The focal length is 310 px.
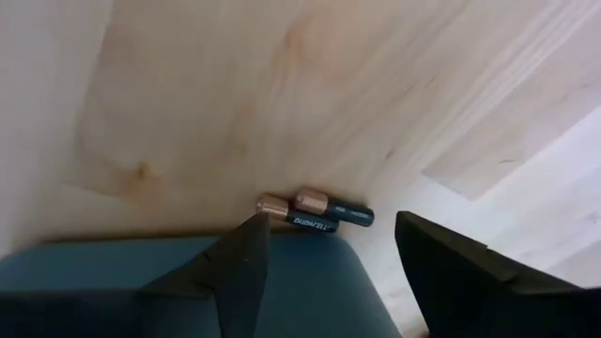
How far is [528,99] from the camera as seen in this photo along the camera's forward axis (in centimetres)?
13.1

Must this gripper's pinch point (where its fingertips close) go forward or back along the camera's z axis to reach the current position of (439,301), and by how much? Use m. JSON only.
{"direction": "back", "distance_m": 0.035}

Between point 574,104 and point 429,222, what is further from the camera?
point 574,104

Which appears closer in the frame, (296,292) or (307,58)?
(307,58)

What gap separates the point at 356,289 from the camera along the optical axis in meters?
0.138

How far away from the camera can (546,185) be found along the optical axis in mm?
173

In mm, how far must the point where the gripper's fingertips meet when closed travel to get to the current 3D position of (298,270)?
42

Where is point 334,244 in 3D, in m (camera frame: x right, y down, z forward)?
(0.017, 0.040, 0.164)

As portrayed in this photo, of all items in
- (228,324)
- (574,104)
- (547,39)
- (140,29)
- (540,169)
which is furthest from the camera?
(540,169)

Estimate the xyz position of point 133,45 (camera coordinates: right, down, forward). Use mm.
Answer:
(-53, -39, 94)

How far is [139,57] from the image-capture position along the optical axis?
96mm

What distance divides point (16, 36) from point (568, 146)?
232 millimetres

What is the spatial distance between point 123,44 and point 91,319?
0.087m

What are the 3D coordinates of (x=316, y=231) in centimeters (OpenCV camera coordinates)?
(0.8, 3.3, 16.4)

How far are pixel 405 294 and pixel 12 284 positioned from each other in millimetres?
236

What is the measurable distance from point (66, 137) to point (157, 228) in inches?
2.28

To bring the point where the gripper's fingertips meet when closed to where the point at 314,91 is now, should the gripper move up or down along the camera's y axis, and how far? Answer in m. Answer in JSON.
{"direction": "up", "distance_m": 0.048}

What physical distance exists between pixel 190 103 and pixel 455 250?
97 millimetres

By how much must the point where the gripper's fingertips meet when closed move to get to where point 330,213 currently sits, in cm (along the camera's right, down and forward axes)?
(0.3, 0.2, 4.0)

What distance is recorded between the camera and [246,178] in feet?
0.448

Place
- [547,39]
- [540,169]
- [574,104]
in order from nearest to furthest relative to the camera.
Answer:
[547,39] → [574,104] → [540,169]

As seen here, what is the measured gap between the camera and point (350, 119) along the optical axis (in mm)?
124

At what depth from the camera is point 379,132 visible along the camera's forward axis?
131mm

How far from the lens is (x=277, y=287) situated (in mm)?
128

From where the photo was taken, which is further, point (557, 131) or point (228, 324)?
point (557, 131)

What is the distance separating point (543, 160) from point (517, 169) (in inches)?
0.52

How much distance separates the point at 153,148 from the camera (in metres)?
0.119
